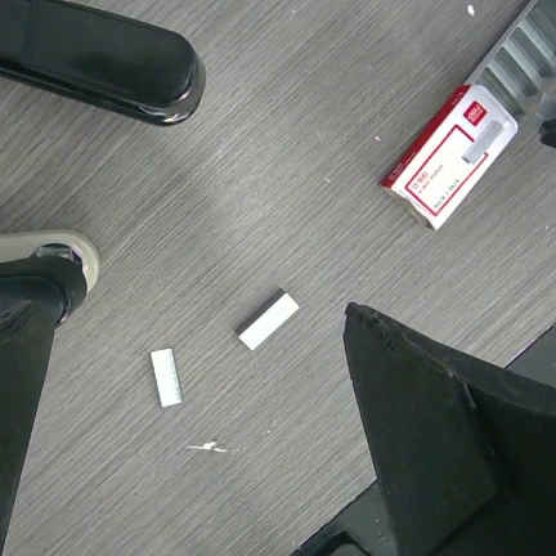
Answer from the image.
[request] What left-right shift would put the TCP in line with the black stapler?
A: 3cm to the right
B: 3cm to the left
[reply] B
[request] How deep is the black stapler relative to the fingertips, in the gripper's pointing direction?
A: 2cm
B: 8cm
C: 4cm
[reply] B
